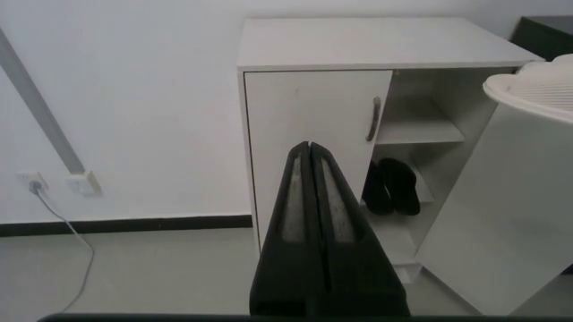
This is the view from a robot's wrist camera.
nearer of the spot at pixel column 235, row 142 and the spot at pixel column 208, row 254 - The spot at pixel column 235, row 142.
the spot at pixel column 86, row 124 camera depth - 874 mm.
the spot at pixel column 235, row 83 vs the spot at pixel column 115, row 199 nearer camera - The spot at pixel column 235, row 83.
